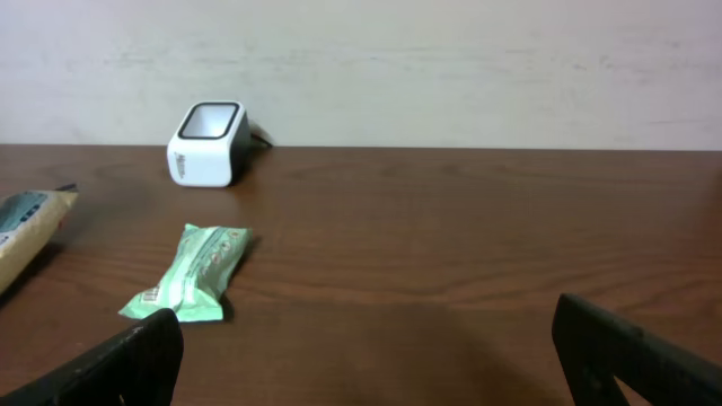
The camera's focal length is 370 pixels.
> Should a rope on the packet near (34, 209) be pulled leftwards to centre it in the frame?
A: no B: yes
A
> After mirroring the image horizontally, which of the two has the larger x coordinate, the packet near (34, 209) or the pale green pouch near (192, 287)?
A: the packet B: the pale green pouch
A
